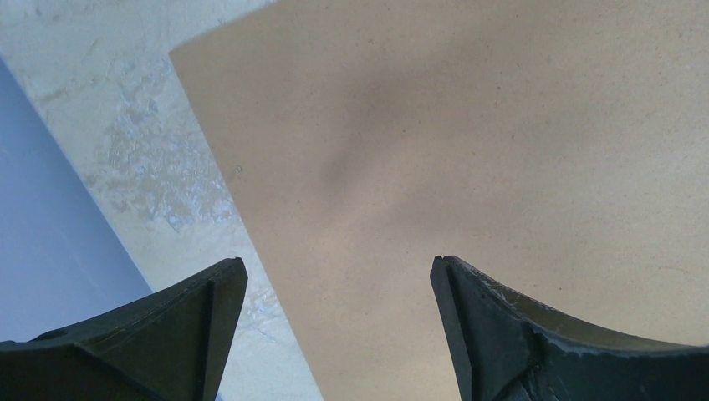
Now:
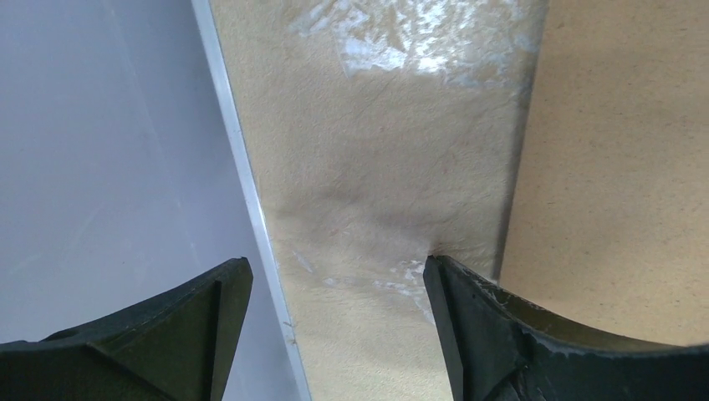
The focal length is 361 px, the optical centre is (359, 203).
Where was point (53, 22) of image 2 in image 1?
[34, 253]
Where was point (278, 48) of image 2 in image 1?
[143, 228]
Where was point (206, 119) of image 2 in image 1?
[122, 271]
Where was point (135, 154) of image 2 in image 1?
[88, 301]
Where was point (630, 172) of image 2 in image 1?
[299, 235]
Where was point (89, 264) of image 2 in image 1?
hidden
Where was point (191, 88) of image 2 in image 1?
[110, 258]
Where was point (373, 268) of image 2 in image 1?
hidden
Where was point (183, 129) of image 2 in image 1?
[112, 279]
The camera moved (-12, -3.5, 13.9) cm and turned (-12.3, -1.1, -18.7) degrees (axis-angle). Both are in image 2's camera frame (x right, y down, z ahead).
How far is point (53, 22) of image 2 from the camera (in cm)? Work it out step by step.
Match in image 1: (34, 253)
Lens distortion: small
Corrected for the turn = (34, 253) rotated by (12.3, 1.1, 18.7) degrees = (52, 70)
Shift in y = 70 − 22 = 48 px
Pixels from centre = 70 − 203 = -133 px
Depth = (focal length × move down − pixels from centre × move ahead) / shift = (361 × (-3.5) − (-133) × 13.9) / 48 = (-1263.5 − (-1848.7)) / 48 = 585.2 / 48 = 12.2 cm
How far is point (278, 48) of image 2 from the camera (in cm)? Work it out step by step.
Match in image 1: (143, 228)
Lens distortion: small
Corrected for the turn = (143, 228) rotated by (12.3, 1.1, 18.7) degrees = (162, 80)
Shift in x = 162 − 278 = -116 px
Pixels from centre = 162 − 359 = -197 px
Depth = (focal length × move right − pixels from centre × move ahead) / shift = (361 × (-12) − (-197) × 13.9) / (-116) = (-4332 − (-2738.3)) / (-116) = -1593.7 / (-116) = 13.7 cm
